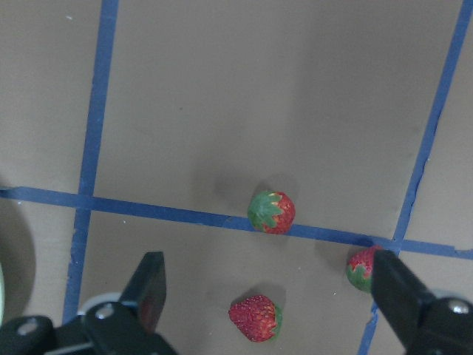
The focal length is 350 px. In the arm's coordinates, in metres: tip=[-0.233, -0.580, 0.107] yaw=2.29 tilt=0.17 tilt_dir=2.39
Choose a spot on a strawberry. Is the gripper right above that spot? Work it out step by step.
Strawberry: at (255, 316)
Going straight down, the gripper lands at: (239, 205)
Gap right in the image ≈ 0.007 m
Gap up in the image ≈ -0.077 m
Image right, in the arm's axes = (cos(yaw), sin(yaw)) = (cos(2.29), sin(2.29)) = (-0.659, 0.752)
Image up, in the arm's axes = (-sin(yaw), cos(yaw)) = (-0.752, -0.659)
Move = gap right × image right + gap up × image up = 0.007 × (-0.659, 0.752) + (-0.077) × (-0.752, -0.659) = (0.053, 0.056) m
New position = tip + move = (-0.233, -0.580) + (0.053, 0.056) = (-0.180, -0.524) m
Length of the move = √(0.053² + 0.056²) = 0.077 m
Lined up (within 0.02 m)? 0.077 ≥ 0.02, so no
